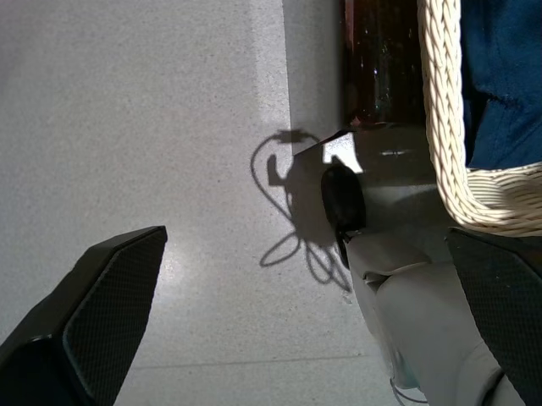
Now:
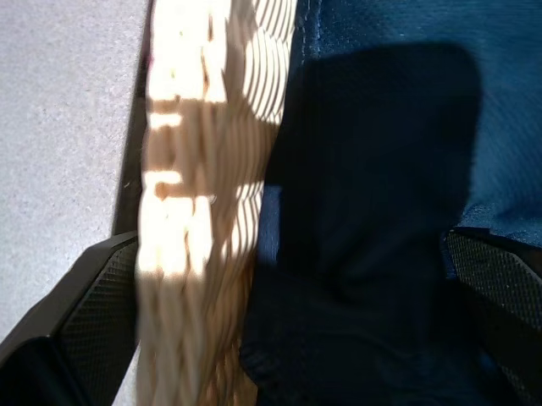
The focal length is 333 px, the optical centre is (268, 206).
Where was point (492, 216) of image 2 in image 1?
out of view
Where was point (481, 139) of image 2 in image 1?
out of view
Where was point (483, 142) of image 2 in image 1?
out of view
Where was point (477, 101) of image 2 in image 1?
out of view
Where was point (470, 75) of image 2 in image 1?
out of view
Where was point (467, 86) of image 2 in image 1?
out of view
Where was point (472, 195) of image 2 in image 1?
out of view
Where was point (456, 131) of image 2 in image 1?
out of view
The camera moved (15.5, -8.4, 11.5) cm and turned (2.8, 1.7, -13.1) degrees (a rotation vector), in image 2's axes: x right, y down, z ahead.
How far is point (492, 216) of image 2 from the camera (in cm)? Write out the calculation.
Same point in image 1: out of view, so can't triangulate
Estimated depth: about 9.7 cm
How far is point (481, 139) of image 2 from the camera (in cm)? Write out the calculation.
Same point in image 1: out of view, so can't triangulate
Estimated depth: about 10.0 cm
